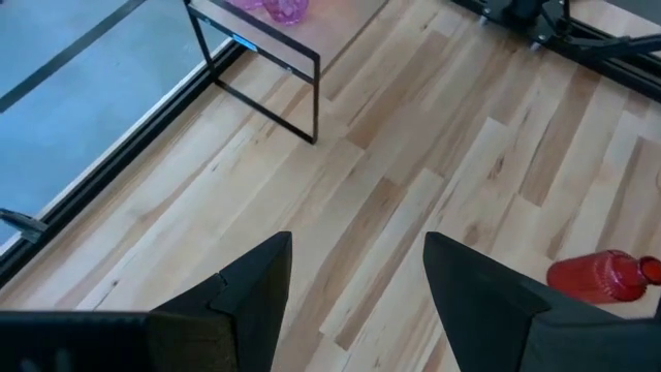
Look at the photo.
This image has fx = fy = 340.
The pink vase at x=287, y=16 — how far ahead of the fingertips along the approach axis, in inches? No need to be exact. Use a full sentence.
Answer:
The approach depth from the fingertips to the pink vase at x=287, y=16 is about 14 in.
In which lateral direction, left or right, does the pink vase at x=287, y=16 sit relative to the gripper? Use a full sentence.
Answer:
To bring the tool in line with the pink vase at x=287, y=16, nudge it left.
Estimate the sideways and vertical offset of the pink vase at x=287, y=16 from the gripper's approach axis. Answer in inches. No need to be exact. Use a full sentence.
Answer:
The sideways and vertical offset from the gripper's axis to the pink vase at x=287, y=16 is 3 in to the left and 4 in up.
